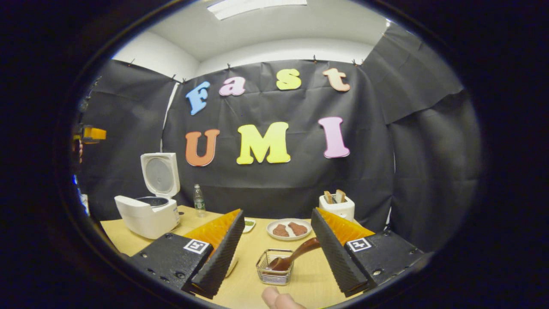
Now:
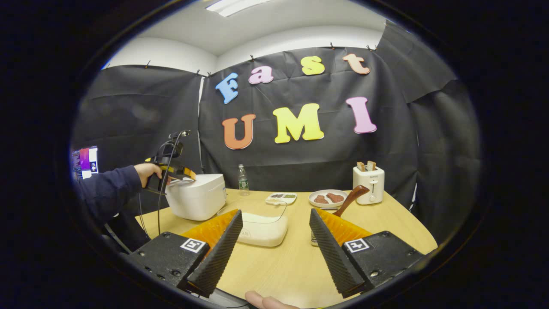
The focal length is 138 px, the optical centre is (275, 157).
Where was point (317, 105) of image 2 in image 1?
[286, 125]
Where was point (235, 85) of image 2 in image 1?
[205, 95]
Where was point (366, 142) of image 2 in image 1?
[337, 167]
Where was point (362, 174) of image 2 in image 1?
[328, 208]
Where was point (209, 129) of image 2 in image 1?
[172, 141]
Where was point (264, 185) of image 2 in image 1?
[222, 207]
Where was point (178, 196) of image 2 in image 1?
[129, 215]
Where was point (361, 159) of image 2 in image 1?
[330, 187]
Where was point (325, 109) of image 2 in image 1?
[295, 129]
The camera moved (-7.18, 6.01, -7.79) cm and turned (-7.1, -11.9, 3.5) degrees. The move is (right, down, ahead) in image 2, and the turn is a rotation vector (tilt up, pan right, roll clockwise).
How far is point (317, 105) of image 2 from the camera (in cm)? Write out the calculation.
Match in image 1: (286, 125)
Lens distortion: too large to triangulate
Depth by eye ≈ 89.9 cm
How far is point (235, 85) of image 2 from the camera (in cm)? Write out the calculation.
Match in image 1: (205, 95)
Lens distortion: too large to triangulate
Depth by eye ≈ 107.5 cm
